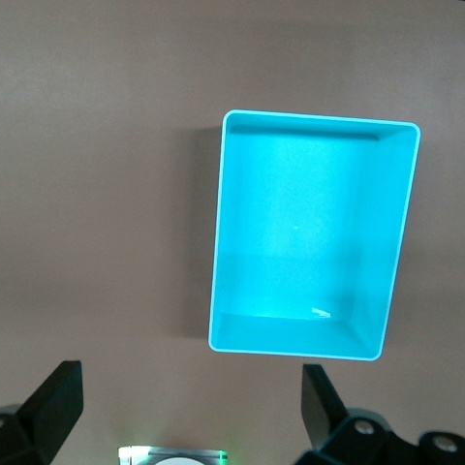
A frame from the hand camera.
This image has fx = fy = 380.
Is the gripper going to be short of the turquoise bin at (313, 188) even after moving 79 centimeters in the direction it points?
No.
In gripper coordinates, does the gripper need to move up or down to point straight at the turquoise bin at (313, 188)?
For pointing at the turquoise bin at (313, 188), the required vertical shift in gripper coordinates is up.
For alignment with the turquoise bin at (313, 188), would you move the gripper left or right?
The turquoise bin at (313, 188) is positioned to the gripper's right.
